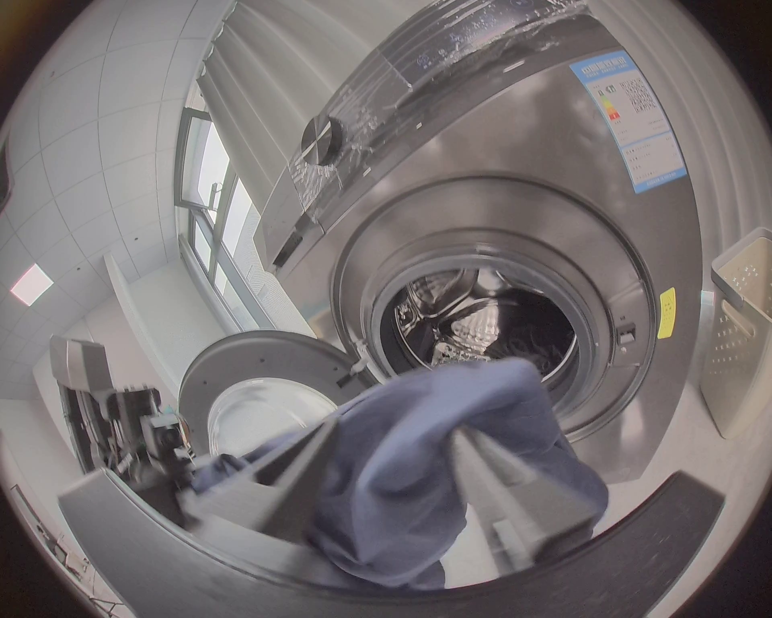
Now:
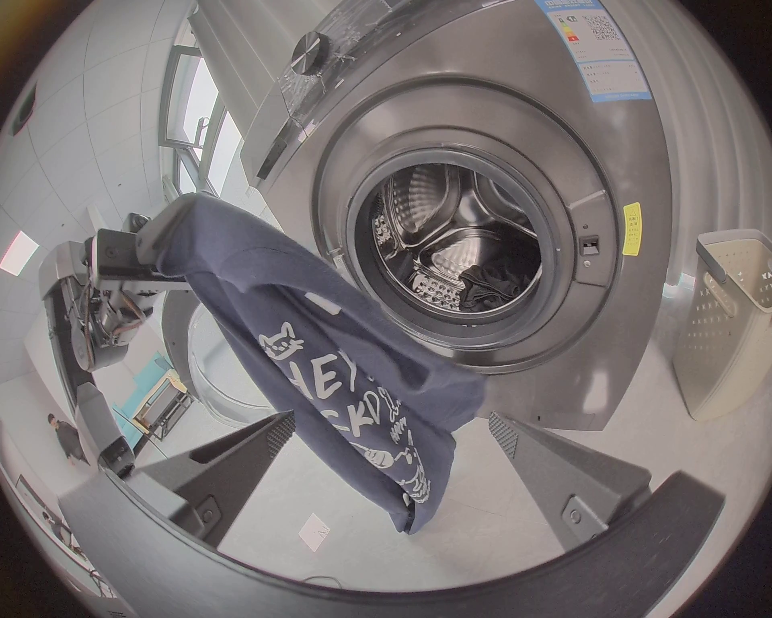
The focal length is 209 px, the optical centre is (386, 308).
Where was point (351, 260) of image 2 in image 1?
[376, 351]
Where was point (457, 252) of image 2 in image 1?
[477, 319]
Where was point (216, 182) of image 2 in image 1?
[229, 244]
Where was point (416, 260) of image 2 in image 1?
[436, 329]
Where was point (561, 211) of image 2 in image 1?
[599, 306]
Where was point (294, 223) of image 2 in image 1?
[314, 312]
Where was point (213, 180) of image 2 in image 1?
[227, 243]
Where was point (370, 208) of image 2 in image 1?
[393, 302]
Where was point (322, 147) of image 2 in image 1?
[340, 246]
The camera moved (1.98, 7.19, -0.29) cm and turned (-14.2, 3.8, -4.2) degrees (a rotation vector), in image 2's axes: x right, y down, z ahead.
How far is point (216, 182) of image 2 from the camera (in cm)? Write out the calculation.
Same point in image 1: (229, 244)
Lens distortion: too large to triangulate
Depth ≈ 171.0 cm
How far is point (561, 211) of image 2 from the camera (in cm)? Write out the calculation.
Same point in image 1: (599, 306)
Lens distortion: too large to triangulate
Depth ≈ 16.1 cm
